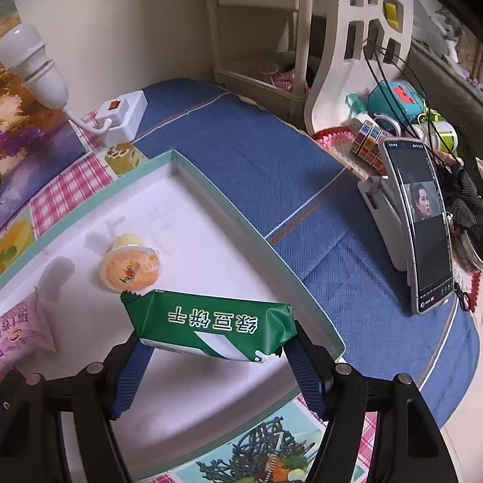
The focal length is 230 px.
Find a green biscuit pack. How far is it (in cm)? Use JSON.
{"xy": [234, 329], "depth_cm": 9.2}
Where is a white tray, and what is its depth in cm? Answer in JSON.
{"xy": [193, 403], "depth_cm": 14.3}
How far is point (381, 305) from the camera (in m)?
0.159
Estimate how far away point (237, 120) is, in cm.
26.3
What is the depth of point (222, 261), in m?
0.184
